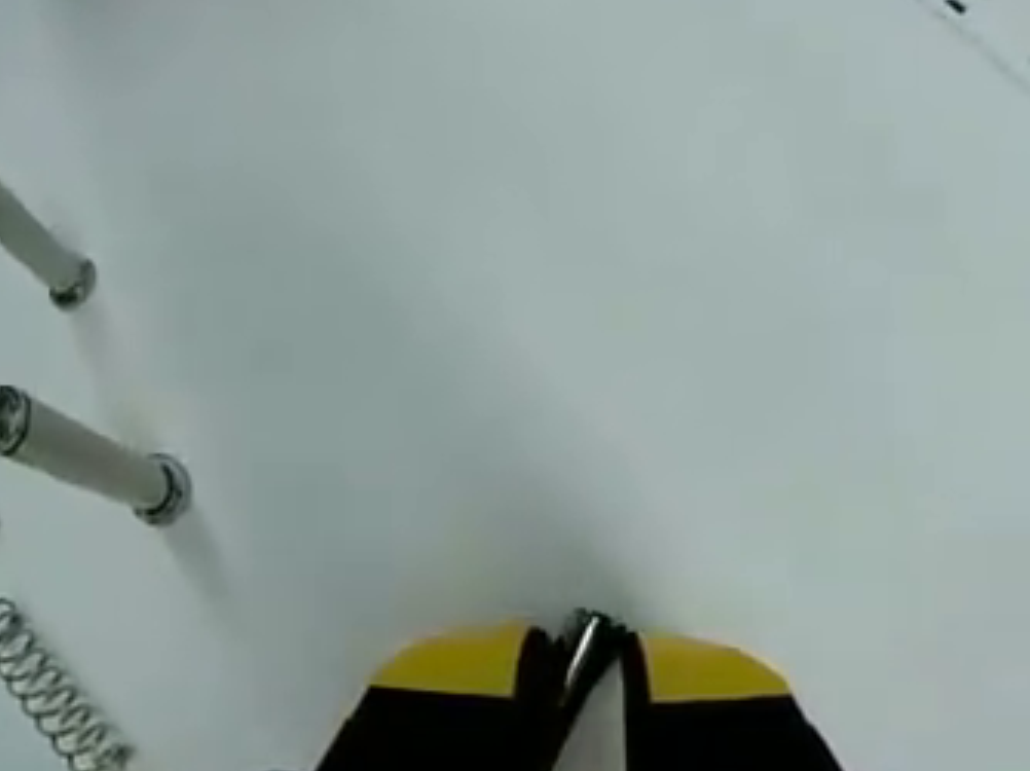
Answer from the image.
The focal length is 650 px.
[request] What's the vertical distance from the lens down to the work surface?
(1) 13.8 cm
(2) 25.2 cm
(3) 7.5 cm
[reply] (1) 13.8 cm
